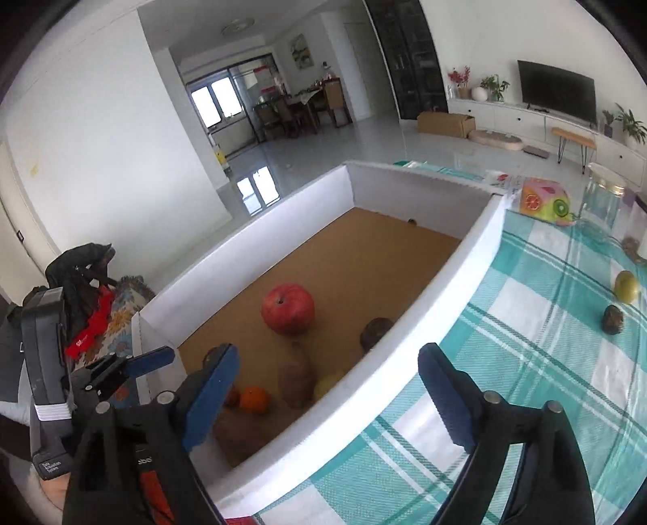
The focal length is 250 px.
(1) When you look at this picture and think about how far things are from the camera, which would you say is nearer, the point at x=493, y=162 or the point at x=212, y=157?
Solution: The point at x=493, y=162.
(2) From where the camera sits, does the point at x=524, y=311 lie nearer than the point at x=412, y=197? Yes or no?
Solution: Yes.
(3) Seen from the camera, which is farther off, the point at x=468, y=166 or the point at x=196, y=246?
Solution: The point at x=196, y=246.
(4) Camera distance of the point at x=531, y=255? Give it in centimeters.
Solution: 28 cm.
